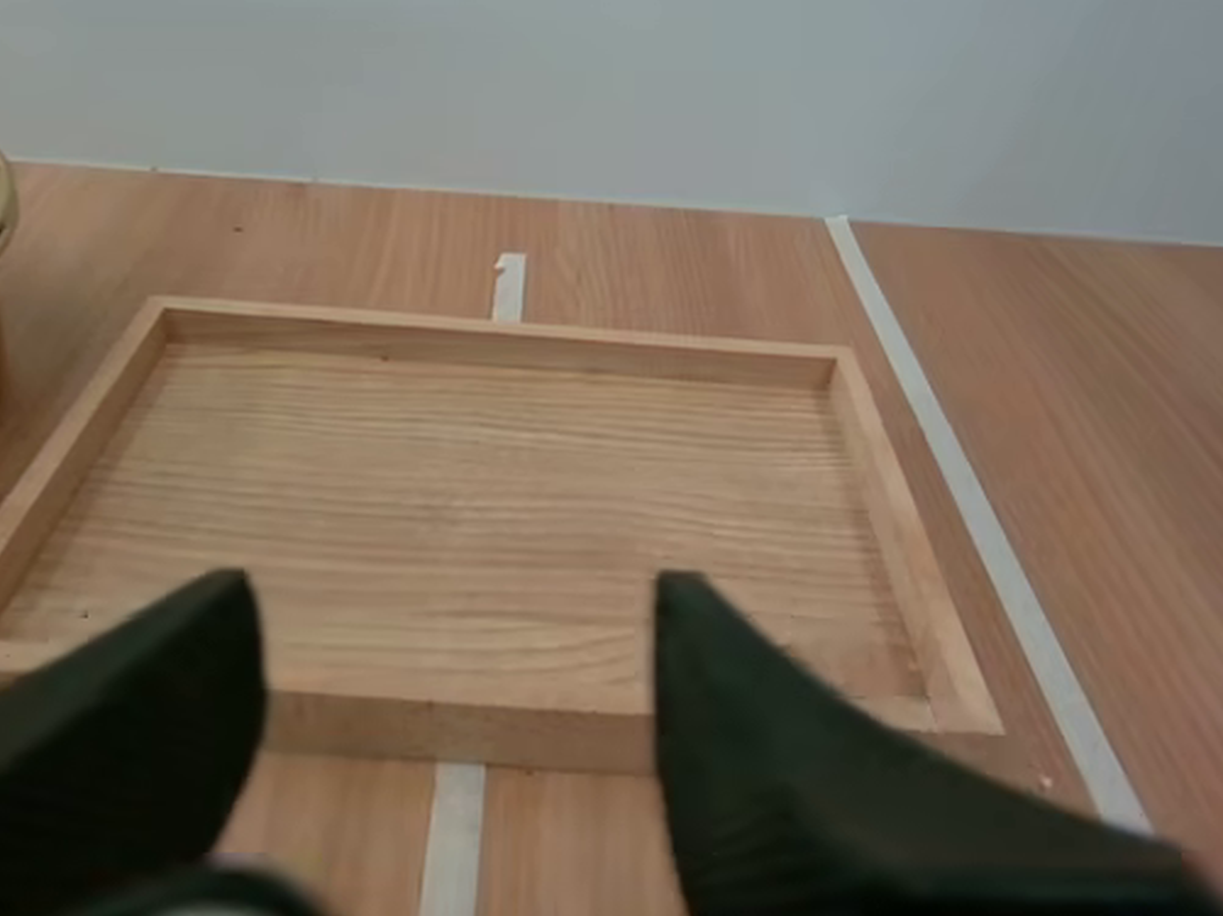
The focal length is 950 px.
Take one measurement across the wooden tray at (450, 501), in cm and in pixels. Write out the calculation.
Actual span ≈ 25.9 cm
Edges: (0, 505), (940, 577)
Apparent span = sqrt((940 - 0)^2 + (577 - 505)^2) = 943 px
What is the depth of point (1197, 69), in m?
0.439
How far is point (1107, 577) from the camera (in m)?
0.293
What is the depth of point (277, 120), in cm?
45.9
